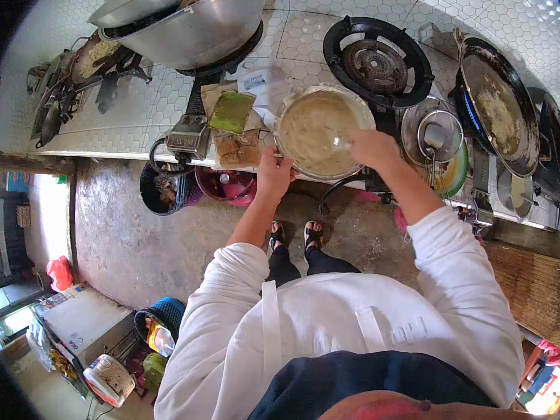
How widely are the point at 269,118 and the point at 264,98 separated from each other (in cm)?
7.2

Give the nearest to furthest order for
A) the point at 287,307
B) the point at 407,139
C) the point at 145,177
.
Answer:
the point at 287,307, the point at 407,139, the point at 145,177

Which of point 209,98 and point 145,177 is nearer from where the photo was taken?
point 209,98

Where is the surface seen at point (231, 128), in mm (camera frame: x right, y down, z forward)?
(-126, -205, 510)

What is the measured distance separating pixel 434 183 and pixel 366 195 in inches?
20.26

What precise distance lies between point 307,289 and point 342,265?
0.993 meters

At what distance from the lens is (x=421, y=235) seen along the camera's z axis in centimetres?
30.0

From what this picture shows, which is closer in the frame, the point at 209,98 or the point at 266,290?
the point at 266,290

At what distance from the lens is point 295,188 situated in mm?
1261

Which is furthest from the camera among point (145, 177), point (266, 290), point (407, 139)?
point (145, 177)

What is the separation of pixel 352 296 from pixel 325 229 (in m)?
0.993

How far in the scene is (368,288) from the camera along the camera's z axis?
254mm

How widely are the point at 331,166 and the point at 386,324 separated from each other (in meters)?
0.376

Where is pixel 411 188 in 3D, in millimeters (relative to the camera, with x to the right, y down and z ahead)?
(229, -38, 323)

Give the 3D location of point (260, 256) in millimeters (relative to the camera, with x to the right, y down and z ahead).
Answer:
(-36, 82, 373)

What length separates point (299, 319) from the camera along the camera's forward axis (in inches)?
8.95

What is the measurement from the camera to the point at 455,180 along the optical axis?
0.511 m

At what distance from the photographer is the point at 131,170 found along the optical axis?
4.326 feet

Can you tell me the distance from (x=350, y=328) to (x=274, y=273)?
0.699m

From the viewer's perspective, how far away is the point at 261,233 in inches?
15.11

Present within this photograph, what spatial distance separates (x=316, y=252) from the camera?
1.179 meters

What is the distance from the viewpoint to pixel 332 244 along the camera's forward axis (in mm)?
1230
